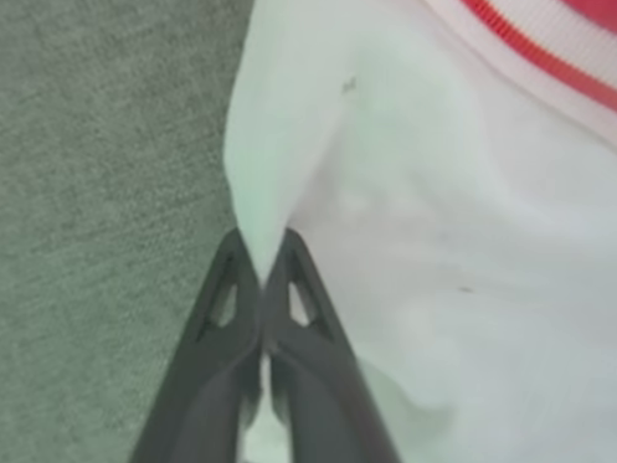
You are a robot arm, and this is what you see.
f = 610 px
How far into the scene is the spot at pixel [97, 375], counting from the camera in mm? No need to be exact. 147 millimeters
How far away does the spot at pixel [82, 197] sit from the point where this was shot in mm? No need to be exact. 135 millimeters
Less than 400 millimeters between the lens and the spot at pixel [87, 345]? Yes
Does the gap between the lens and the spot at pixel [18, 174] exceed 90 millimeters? Yes
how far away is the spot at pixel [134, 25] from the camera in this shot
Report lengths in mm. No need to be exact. 127 millimeters
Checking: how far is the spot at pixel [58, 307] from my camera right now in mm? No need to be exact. 141 millimeters
